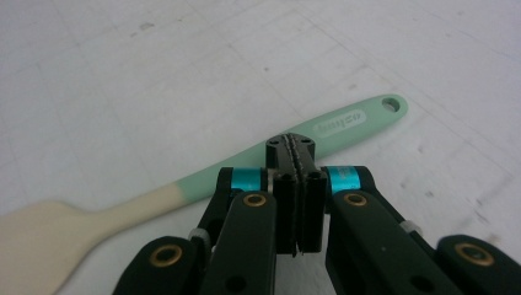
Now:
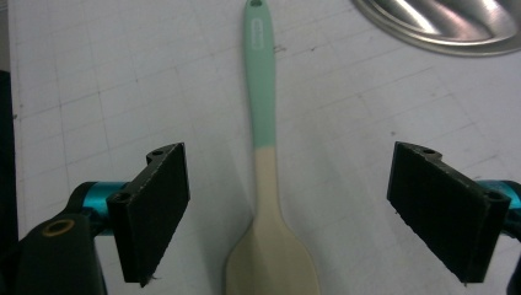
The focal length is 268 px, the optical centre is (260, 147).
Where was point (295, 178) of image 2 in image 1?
[171, 132]
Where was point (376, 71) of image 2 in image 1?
[243, 23]
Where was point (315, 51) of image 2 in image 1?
[182, 20]
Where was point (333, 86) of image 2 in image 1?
[203, 44]
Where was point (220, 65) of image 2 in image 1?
[87, 51]
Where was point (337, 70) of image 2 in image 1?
[205, 30]
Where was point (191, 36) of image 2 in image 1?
[55, 33]
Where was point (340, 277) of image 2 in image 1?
hidden
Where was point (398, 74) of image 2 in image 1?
[264, 21]
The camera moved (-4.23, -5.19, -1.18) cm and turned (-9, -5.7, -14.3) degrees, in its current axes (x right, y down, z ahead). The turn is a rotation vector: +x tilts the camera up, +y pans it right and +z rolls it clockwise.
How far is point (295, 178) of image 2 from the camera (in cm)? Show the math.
Same point in image 1: (171, 132)
Lens distortion: small
Corrected for the turn = (171, 132) rotated by (9, 5.7, 14.3) degrees = (209, 72)
Disparity in y = 72 - 178 = -106 px
Pixels from centre = 72 - 147 = -75 px
Depth = (focal length * move down - pixels from centre * move ahead) / disparity = (268 * (-5.19) - (-75) * (-1.18)) / (-106) = (-1390.92 - 88.5) / (-106) = -1479.42 / (-106) = 14.0 cm
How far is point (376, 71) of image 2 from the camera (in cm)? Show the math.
Same point in image 1: (243, 23)
Lens distortion: small
Corrected for the turn = (243, 23) rotated by (9, 5.7, 14.3) degrees = (309, -30)
Disparity in y = -30 - 71 = -101 px
Pixels from centre = -30 - 147 = -177 px
Depth = (focal length * move down - pixels from centre * move ahead) / disparity = (268 * (-5.19) - (-177) * (-1.18)) / (-101) = (-1390.92 - 208.86) / (-101) = -1599.78 / (-101) = 15.8 cm
